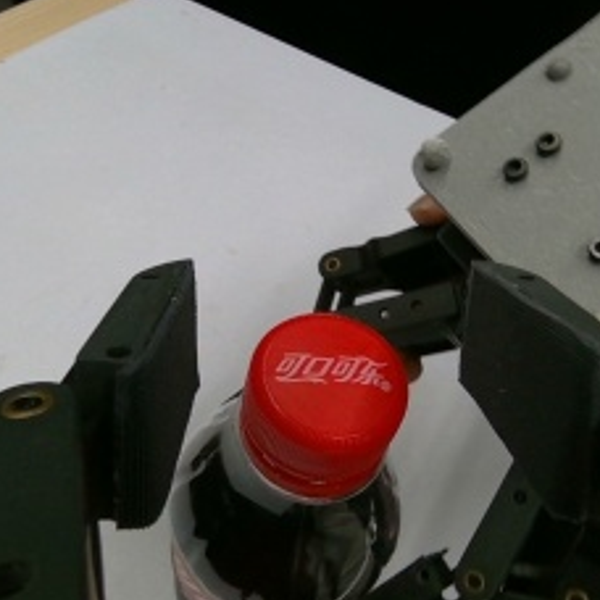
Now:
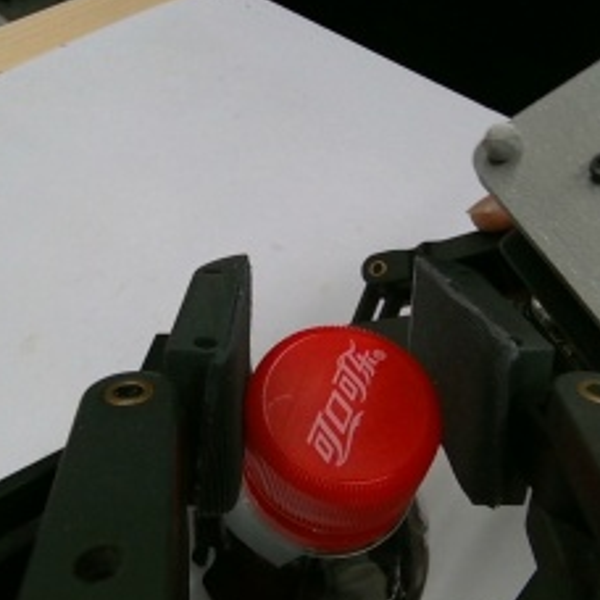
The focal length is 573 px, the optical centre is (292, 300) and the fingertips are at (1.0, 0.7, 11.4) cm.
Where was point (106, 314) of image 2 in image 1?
[72, 328]
